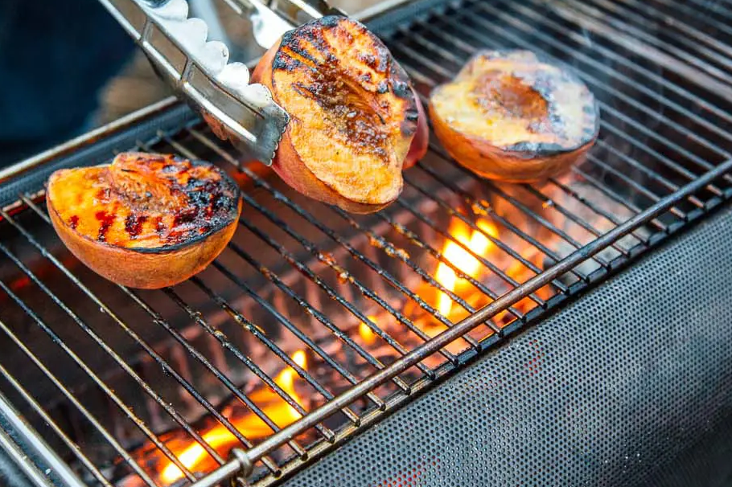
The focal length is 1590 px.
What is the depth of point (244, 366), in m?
0.643
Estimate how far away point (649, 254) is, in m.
0.618
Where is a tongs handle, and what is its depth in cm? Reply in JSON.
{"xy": [151, 17], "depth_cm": 58.3}
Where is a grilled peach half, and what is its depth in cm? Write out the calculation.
Location: (341, 112)
Edge pixels: (314, 20), (371, 212)
Span in pixels = √((371 − 314)² + (212 − 20)²) = 200 px
Real span ≈ 7.5 cm
Distance from the camera = focal length × real span ÷ span in pixels = 1590 × 7.5 ÷ 200 = 59.6 cm
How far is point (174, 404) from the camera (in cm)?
63.6
